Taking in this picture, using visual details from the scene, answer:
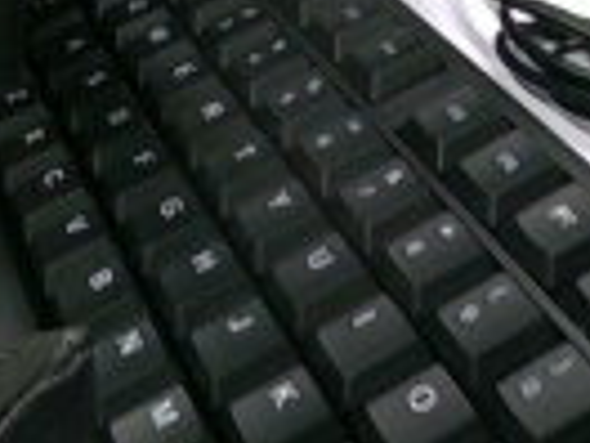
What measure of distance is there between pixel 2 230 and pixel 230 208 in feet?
0.172

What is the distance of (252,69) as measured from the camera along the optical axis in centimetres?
22.9

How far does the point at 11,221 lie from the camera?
22.2 centimetres

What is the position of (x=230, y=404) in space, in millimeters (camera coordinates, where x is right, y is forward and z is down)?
(-11, 164, 31)

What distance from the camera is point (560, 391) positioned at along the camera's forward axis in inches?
5.74

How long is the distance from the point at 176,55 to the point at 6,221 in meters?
0.057

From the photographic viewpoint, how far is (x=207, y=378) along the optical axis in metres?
0.171

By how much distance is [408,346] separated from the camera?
161 mm

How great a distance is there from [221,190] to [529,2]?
94mm

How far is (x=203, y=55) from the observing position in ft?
0.806

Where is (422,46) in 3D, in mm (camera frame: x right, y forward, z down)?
(29, 218, -38)

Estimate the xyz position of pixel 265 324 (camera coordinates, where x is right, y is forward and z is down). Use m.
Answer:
(-0.005, 0.174, 0.019)

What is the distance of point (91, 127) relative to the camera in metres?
0.232

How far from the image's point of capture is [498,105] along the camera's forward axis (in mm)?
201

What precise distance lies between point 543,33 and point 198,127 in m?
0.088

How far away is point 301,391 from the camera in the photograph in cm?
16.1
